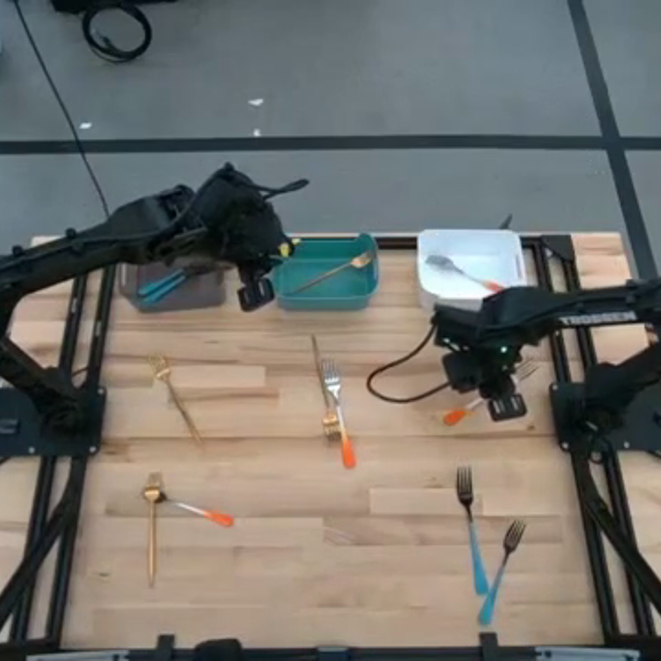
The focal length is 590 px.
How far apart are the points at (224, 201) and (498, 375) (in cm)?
50.7
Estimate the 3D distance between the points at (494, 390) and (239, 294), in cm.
43.6
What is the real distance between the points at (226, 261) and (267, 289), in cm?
6.9
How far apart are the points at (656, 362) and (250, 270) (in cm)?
57.5
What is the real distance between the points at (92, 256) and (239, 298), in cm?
22.4
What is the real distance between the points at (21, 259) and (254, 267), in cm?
30.9
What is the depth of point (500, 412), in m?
0.911
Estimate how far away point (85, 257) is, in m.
0.687
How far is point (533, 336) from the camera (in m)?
0.801
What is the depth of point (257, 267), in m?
0.851
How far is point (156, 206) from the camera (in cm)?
72.0
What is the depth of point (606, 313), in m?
0.721
